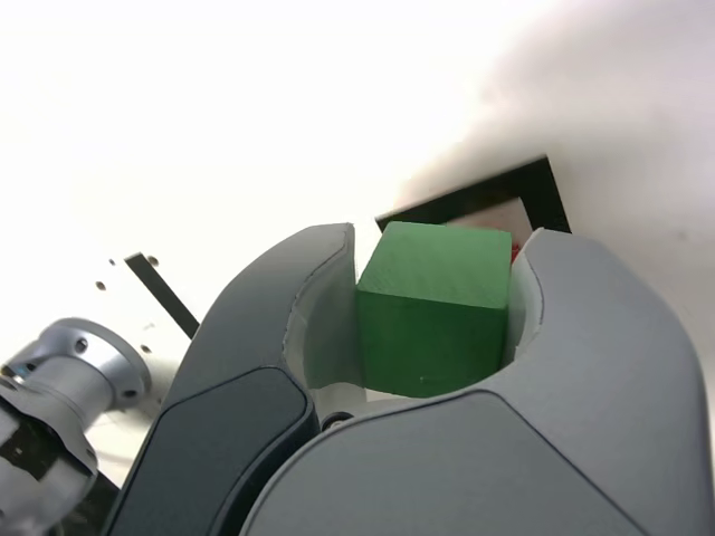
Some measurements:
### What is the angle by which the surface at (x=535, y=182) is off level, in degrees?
1

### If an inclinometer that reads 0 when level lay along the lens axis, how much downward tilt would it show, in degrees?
55

